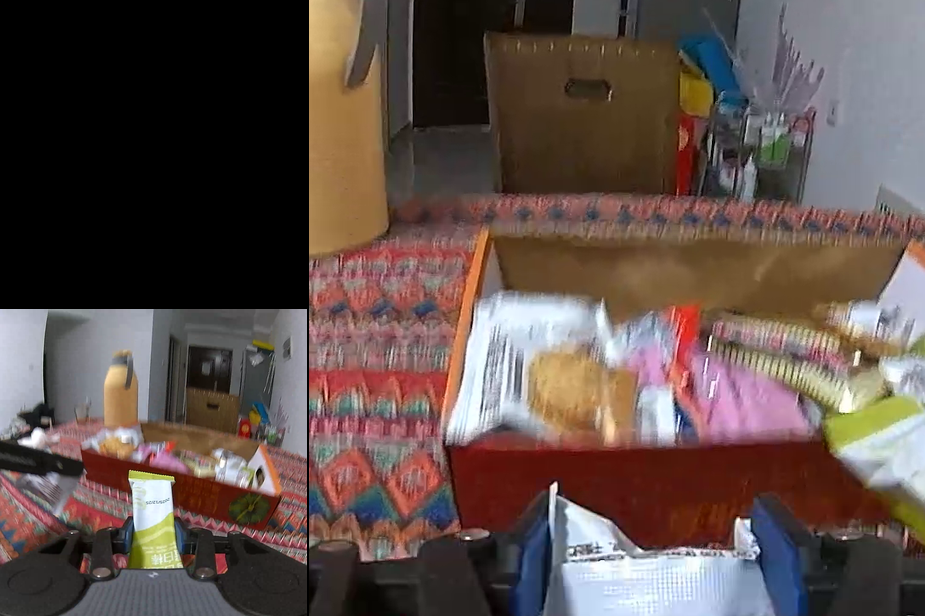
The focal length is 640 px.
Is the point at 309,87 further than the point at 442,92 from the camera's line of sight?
No

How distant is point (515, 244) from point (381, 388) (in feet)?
0.440

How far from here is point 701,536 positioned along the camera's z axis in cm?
26.7

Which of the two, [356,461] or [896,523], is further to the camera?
[356,461]

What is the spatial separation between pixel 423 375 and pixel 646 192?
936mm

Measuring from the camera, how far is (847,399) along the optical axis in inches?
12.35

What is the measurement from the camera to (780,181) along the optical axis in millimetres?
2171

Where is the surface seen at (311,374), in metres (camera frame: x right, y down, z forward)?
(-0.199, 0.040, 0.379)

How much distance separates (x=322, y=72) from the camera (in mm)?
479

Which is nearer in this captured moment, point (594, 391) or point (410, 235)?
point (594, 391)

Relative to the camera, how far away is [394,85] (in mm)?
4035

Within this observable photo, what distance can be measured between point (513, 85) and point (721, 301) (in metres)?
0.809

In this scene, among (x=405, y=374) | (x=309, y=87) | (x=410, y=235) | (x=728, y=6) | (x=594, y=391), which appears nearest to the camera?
(x=594, y=391)

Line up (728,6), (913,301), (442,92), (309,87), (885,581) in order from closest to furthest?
(885,581), (913,301), (309,87), (728,6), (442,92)

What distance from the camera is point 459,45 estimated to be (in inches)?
172.07

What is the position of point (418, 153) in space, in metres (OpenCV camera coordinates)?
(-1.300, -1.014, 3.945)

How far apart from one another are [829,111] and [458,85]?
10.965ft

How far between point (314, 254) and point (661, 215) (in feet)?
1.178

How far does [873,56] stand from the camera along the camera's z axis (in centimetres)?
162.4

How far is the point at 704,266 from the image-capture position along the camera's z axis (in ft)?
1.488

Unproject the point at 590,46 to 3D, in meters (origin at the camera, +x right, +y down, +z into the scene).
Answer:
(-0.057, -0.512, 1.171)

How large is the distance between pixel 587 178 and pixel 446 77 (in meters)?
3.782

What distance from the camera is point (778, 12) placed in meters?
2.340
